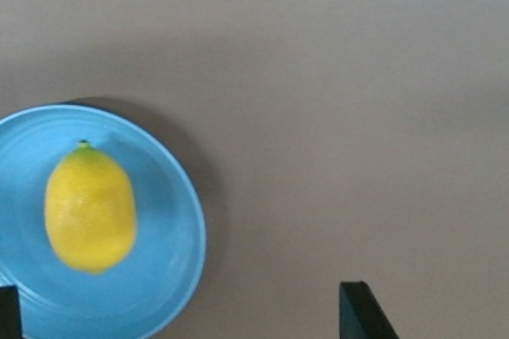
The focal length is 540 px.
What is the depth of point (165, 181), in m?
0.396
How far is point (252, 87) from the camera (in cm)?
38.9
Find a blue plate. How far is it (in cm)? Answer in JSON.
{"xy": [76, 311], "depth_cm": 42.6}
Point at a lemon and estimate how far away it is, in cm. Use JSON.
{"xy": [91, 206], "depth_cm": 35.4}
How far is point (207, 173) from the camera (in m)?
0.406
